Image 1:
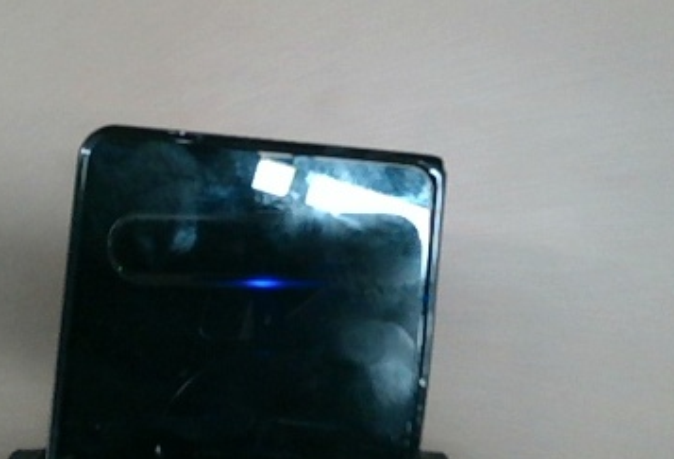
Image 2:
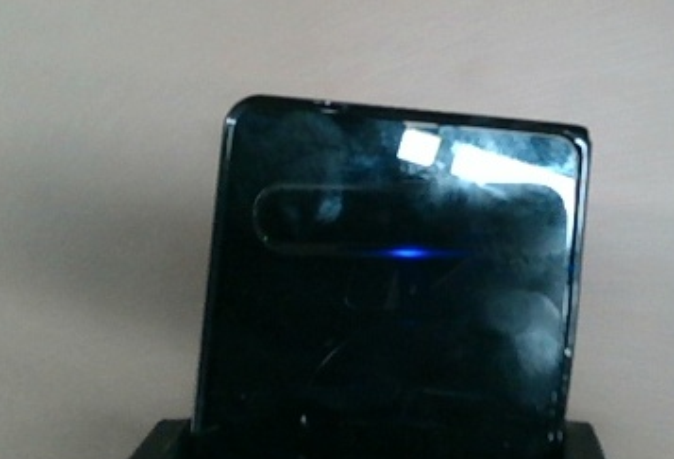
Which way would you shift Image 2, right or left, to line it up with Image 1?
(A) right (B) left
(B)

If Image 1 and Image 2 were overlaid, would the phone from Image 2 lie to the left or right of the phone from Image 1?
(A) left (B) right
(B)

